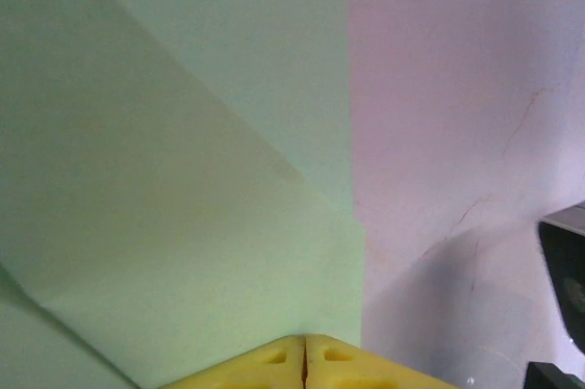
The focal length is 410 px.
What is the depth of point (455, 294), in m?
0.146
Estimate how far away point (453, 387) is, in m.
0.068
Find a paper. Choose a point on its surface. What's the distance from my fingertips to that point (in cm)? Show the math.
Where the fingertips would meet: pixel (303, 355), depth ≈ 9.4 cm
Paper: pixel (144, 214), depth ≈ 6.2 cm
Ahead = object depth − fingertip depth = 6.2 − 9.4 = -3.2 cm
Right of the fingertips ≈ -2.5 cm
Down from the fingertips ≈ -3.3 cm
Straight-line distance = √(ahead² + right² + down²) = √((-3.2)² + (-2.5)² + (-3.3)²) = 5.2 cm
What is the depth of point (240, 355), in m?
0.080
